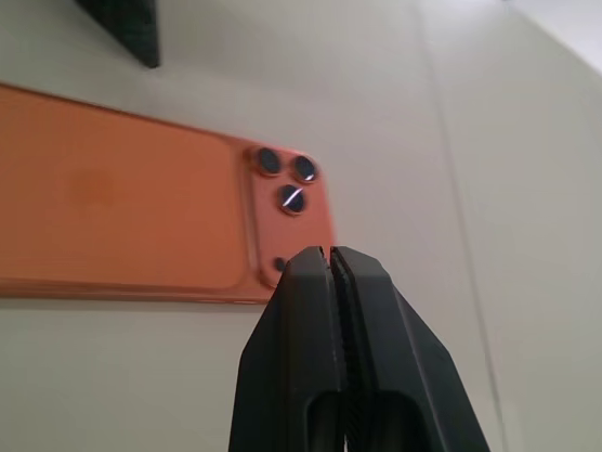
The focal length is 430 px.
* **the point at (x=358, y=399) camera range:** 6 cm
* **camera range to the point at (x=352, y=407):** 6 cm
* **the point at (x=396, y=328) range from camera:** 7 cm
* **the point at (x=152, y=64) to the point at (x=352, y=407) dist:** 18 cm
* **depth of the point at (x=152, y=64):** 20 cm
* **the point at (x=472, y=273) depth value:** 27 cm
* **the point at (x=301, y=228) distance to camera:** 20 cm
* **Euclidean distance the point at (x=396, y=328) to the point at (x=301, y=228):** 13 cm
